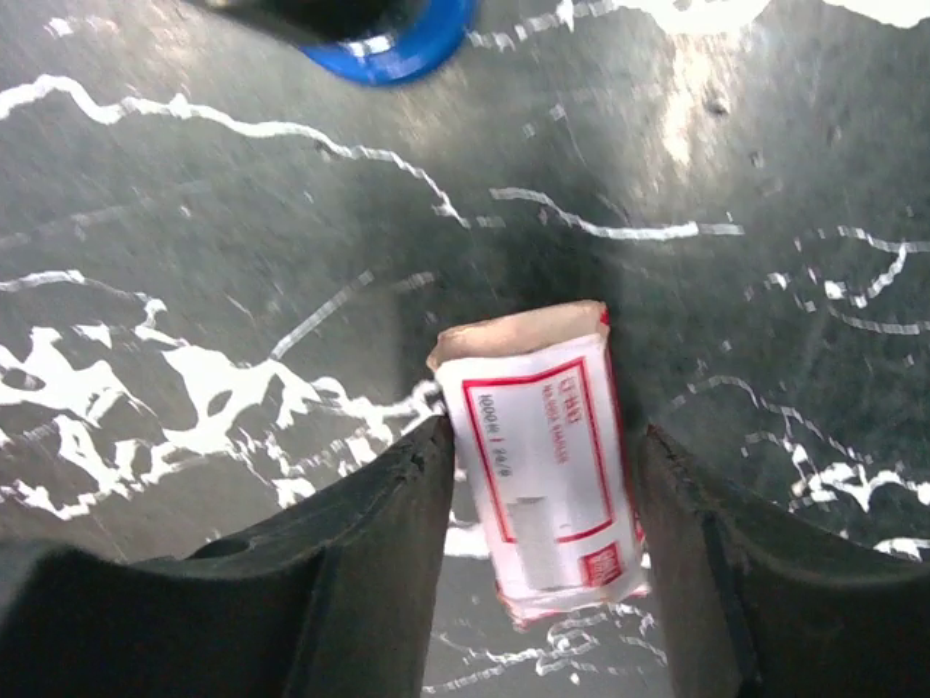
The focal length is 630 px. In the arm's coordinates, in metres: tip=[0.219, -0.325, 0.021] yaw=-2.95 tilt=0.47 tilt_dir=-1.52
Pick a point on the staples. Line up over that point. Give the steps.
Staples: pixel (541, 451)
Where the gripper would land: (543, 429)
Offset right in the image: about -0.002 m
Offset up in the image: about 0.006 m, ignoring height (the point only appears below the landing spot because of the viewpoint)
Image right, in the arm's axes = (cos(yaw), sin(yaw)) = (cos(-2.95), sin(-2.95)) = (-0.982, -0.190)
Image up, in the arm's axes = (-sin(yaw), cos(yaw)) = (0.190, -0.982)
Move = offset right * image right + offset up * image up = -0.002 * (-0.982, -0.190) + 0.006 * (0.190, -0.982) = (0.003, -0.006) m
Goal = tip + move = (0.219, -0.325) + (0.003, -0.006) = (0.222, -0.331) m
Distance to move = sqrt(0.003^2 + (-0.006)^2) = 0.007 m
Already lined up (within 0.02 m)? 0.007 < 0.02, so yes
